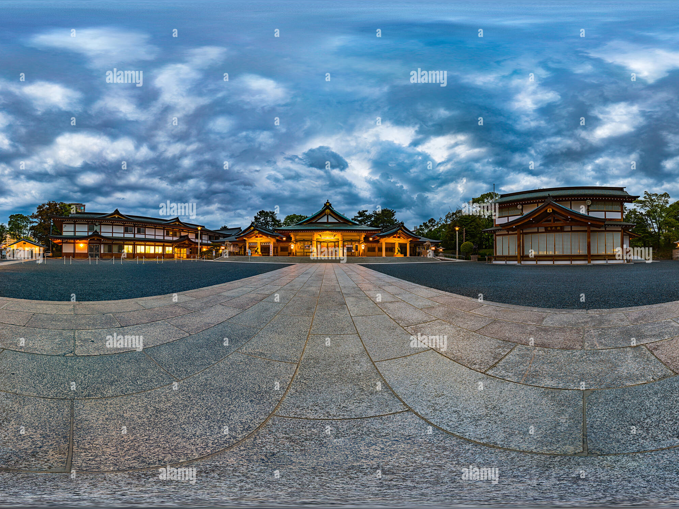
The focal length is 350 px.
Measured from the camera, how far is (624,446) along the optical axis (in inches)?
112

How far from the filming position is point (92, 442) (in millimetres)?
2818

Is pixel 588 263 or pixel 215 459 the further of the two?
pixel 588 263

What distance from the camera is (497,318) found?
5146mm

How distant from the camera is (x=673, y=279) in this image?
1113 cm

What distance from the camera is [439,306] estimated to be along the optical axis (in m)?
6.00

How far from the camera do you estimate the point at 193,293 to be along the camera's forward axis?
729 centimetres

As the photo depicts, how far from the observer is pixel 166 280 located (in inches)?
472

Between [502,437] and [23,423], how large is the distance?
4.13m

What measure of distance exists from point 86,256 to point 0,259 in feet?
30.0

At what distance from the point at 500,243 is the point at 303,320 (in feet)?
98.4

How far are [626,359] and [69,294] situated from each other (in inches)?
391

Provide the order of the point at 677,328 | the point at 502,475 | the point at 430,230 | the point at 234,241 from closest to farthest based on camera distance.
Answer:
the point at 502,475
the point at 677,328
the point at 234,241
the point at 430,230

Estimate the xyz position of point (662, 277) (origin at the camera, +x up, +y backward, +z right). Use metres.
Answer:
(-0.78, -11.92, 10.60)

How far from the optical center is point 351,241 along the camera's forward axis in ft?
138

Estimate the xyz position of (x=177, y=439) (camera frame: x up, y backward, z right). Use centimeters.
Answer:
(-152, -282, -134)

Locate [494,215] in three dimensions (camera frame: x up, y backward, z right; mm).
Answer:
(4091, -37669, 16290)

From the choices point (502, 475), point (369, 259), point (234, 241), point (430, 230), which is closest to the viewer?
point (502, 475)

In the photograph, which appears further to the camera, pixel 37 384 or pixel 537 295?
pixel 537 295

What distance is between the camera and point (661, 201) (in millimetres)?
39558

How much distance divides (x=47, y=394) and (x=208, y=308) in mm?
2624

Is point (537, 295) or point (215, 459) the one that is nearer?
point (215, 459)

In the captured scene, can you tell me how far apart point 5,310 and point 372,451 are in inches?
248
